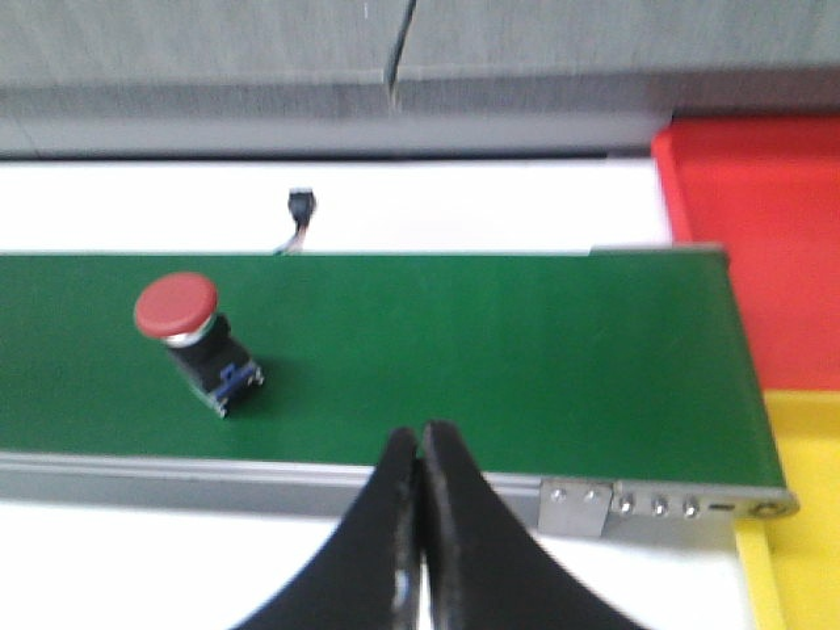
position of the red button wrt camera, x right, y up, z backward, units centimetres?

(-11.2, -0.4, -30.1)

